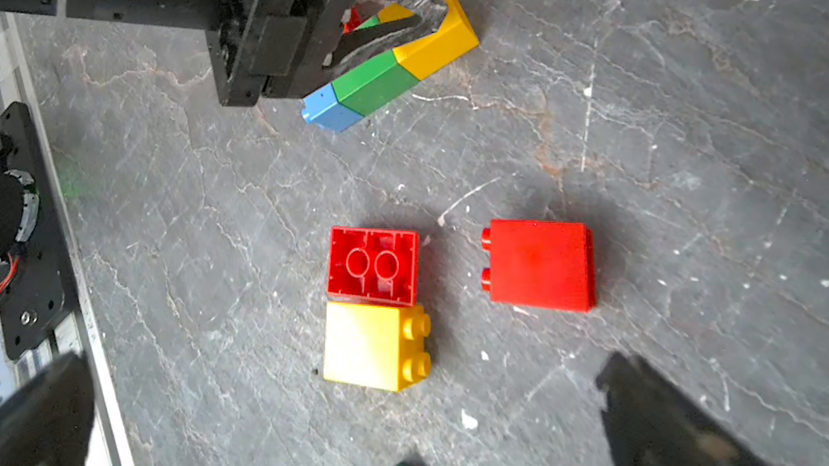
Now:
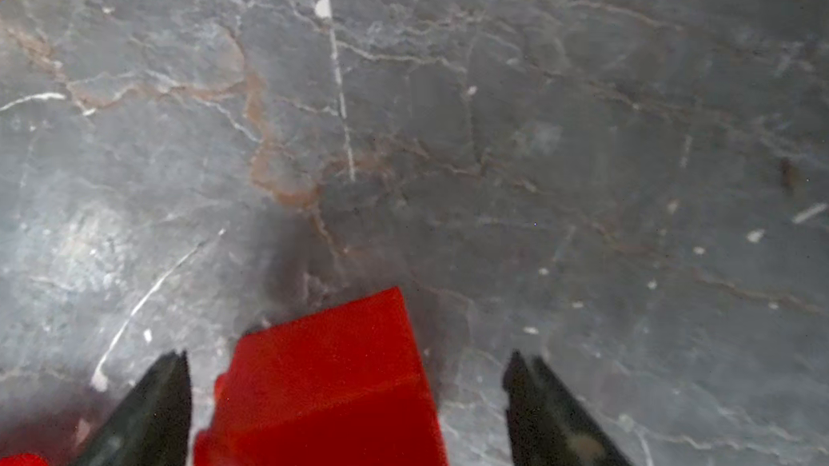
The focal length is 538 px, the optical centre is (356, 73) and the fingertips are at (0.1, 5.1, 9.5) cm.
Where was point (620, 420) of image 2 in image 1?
[710, 361]
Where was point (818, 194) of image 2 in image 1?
out of view
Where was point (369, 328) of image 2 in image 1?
[569, 241]
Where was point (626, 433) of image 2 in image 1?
[712, 371]
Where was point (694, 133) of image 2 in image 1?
[788, 207]
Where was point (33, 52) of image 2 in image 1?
[462, 80]
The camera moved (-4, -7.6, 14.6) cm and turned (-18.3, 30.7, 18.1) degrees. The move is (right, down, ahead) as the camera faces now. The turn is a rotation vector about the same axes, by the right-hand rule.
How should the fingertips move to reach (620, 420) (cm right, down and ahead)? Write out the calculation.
Same point in image 1: (710, 361)
Lens distortion: small
Without the rotation = (710, 361) rotated by (18.3, -30.7, -18.1) degrees = (400, 83)
Shift in y = 83 - 420 = -337 px
Pixels from centre = 83 - 73 = 10 px
Depth = (focal length · move down - pixels from centre · move ahead) / shift = (538 · (-7.6) - 10 · 14.6) / (-337) = (-4088.8 - 146) / (-337) = -4234.8 / (-337) = 12.6 cm
Right of the camera ≈ 6.2 cm
Down from the camera ≈ 7.6 cm
Offset = (right, down, depth) - fingertips = (6.2, 7.6, 12.6) - (0.1, 5.1, 9.5) = (6.1, 2.5, 3.1) cm
Between the fingers? no
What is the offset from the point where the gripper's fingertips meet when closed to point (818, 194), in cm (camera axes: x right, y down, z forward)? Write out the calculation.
Same point in image 1: out of view, so can't triangulate
Estimated depth ≈ 11.9 cm
Right of the camera ≈ 10.3 cm
Down from the camera ≈ 2.5 cm
Offset = (right, down, depth) - fingertips = (10.3, 2.5, 11.9) - (0.1, 5.1, 9.5) = (10.2, -2.6, 2.4) cm
Between the fingers? no
